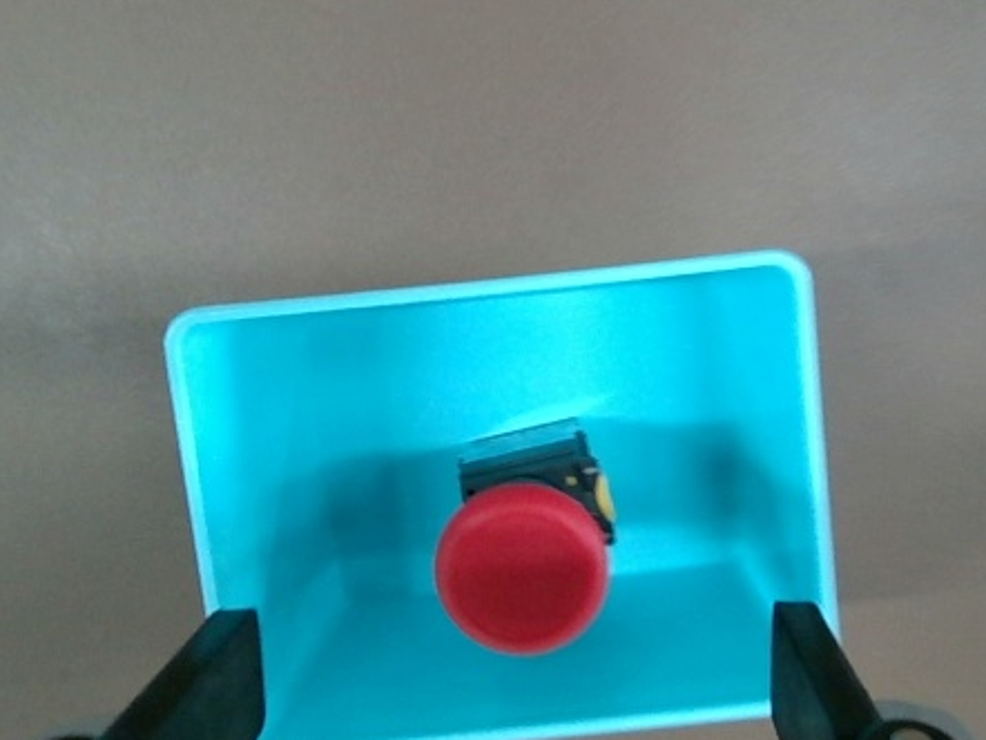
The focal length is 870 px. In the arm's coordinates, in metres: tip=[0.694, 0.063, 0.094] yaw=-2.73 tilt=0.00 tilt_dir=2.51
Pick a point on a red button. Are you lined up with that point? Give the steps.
Red button: at (520, 562)
Where the gripper would land: (528, 576)
Error right in the image ≈ -0.002 m
Error up in the image ≈ 0.003 m
Image right, in the arm's axes = (cos(yaw), sin(yaw)) = (cos(-2.73), sin(-2.73)) = (-0.916, -0.400)
Image up, in the arm's axes = (-sin(yaw), cos(yaw)) = (0.400, -0.916)
Move = error right × image right + error up × image up = -0.002 × (-0.916, -0.400) + 0.003 × (0.400, -0.916) = (0.003, -0.002) m
Goal = tip + move = (0.694, 0.063) + (0.003, -0.002) = (0.697, 0.061) m
Length of the move = √(0.003² + (-0.002)²) = 0.004 m
Lined up (within 0.02 m)? 0.004 < 0.02, so yes
